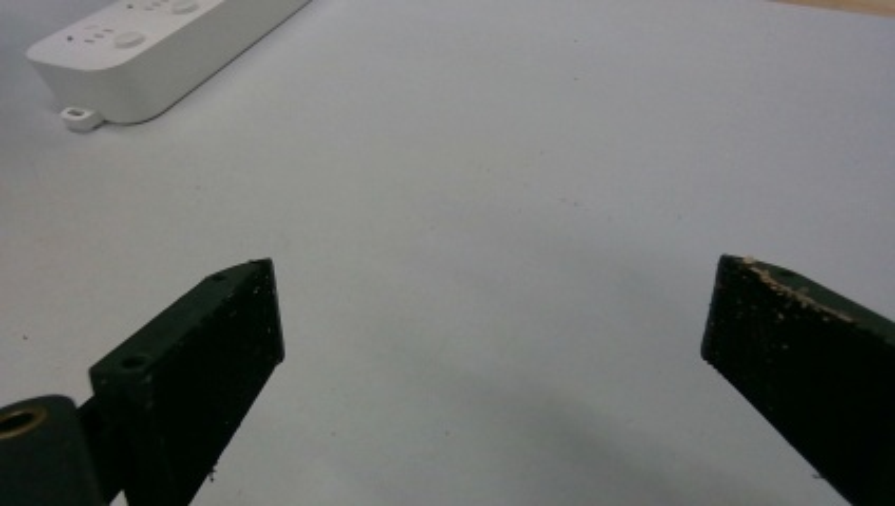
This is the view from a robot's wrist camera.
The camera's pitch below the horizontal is 50 degrees.
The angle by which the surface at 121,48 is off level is 1 degree.
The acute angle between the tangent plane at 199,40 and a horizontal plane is 88 degrees.
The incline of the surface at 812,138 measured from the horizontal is 0 degrees.
